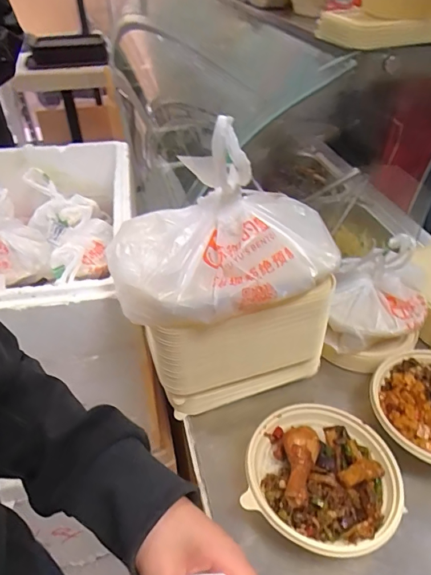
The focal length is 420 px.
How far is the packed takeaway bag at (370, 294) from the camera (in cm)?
66.9
